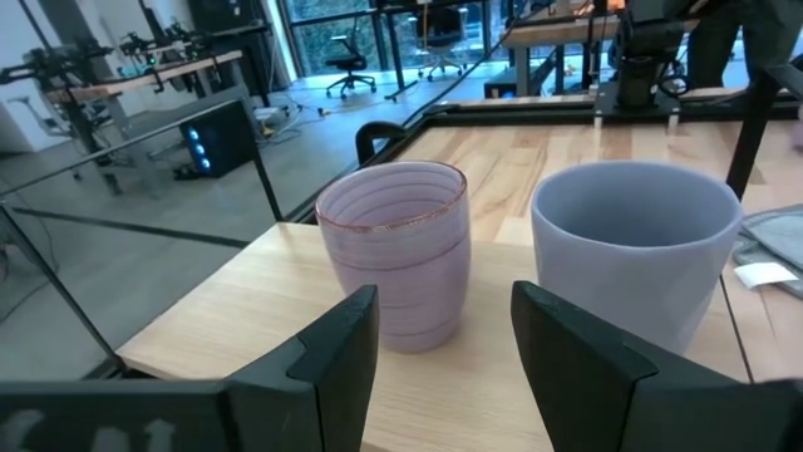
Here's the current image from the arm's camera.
For alignment with the lilac mug, is a rightward move of the end effector required? Return a boolean.
Answer:
false
If the end effector travels 15 cm straight along where it's pointed, does it stop short of the lilac mug? Return a boolean.
Answer:
false
